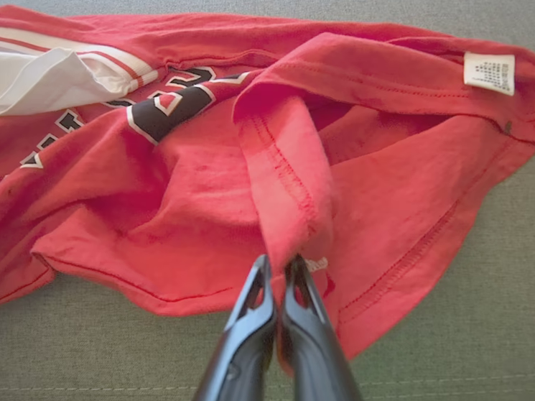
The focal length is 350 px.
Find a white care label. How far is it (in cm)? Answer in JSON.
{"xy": [488, 69], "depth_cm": 19.0}
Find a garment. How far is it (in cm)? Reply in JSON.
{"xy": [341, 153], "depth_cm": 19.3}
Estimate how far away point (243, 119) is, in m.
0.19
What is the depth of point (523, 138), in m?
0.20
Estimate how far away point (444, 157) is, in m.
0.18
